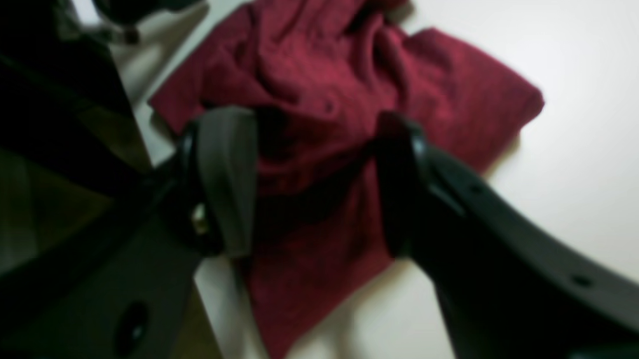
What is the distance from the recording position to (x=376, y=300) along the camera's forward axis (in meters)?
0.182

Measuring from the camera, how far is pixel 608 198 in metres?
0.158

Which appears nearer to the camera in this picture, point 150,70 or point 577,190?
point 577,190

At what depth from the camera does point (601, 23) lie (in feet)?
0.594

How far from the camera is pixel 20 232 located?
139.9cm

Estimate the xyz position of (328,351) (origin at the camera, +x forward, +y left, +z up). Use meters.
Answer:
(0.182, -0.004, -0.088)

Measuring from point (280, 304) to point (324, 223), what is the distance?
0.047 m

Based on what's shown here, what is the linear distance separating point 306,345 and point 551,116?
0.172 meters

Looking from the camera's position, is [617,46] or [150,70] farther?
[150,70]

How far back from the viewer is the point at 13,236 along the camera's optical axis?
4.497 ft

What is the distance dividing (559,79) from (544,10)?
45 mm

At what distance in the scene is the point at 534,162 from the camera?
172mm

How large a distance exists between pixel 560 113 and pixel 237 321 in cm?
20.5

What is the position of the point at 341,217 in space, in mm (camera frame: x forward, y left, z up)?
(180, -11, -19)

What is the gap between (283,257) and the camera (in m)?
0.186

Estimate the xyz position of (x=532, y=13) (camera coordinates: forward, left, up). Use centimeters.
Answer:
(19.4, -12.1, 9.5)

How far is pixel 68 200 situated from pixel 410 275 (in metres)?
1.717

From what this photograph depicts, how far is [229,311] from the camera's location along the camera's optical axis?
0.205m

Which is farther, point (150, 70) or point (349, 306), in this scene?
point (150, 70)

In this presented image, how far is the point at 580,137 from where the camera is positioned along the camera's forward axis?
6.62 inches

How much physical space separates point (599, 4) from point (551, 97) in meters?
0.062
